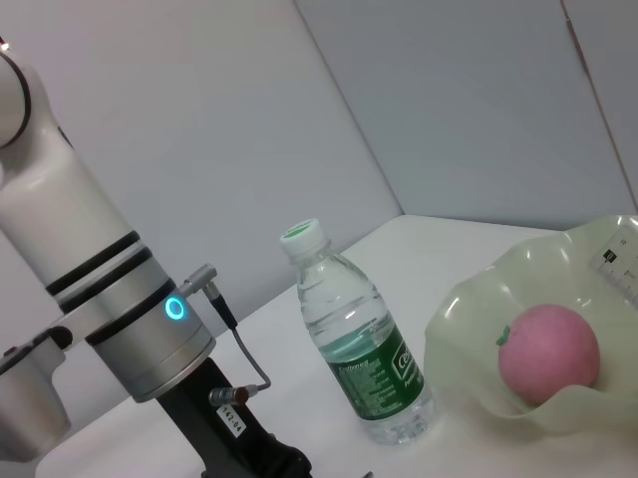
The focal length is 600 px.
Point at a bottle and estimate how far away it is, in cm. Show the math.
Position in the image: (359, 344)
Opposite edges: (297, 224), (411, 439)
Span in the image = sqrt((411 - 297)^2 + (439 - 224)^2) = 243 px
Real span: about 18.2 cm
Depth = focal length * real span / span in the image = 600 * 18.2 / 243 = 44.9 cm
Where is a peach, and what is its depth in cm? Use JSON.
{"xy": [548, 351], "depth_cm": 39.0}
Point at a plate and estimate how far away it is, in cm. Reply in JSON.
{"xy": [469, 300], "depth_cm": 50.4}
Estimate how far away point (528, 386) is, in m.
0.399
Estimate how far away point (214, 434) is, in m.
0.387
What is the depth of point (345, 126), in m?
0.887
